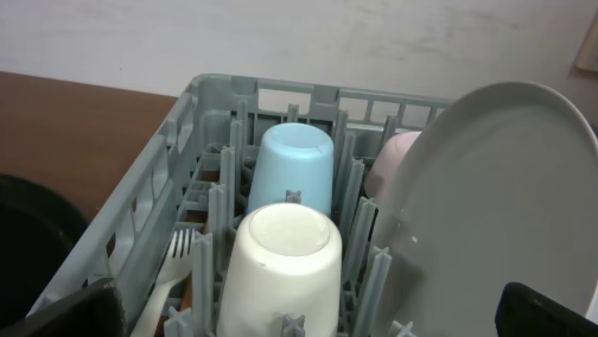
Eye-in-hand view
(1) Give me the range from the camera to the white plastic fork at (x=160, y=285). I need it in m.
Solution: about 0.284 m
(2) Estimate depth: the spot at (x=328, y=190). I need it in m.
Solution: about 0.315 m
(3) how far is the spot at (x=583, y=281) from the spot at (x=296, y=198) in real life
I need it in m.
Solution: about 0.187 m
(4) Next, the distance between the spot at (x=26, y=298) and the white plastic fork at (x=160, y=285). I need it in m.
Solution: about 0.094 m
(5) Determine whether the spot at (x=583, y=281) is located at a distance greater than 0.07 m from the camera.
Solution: yes
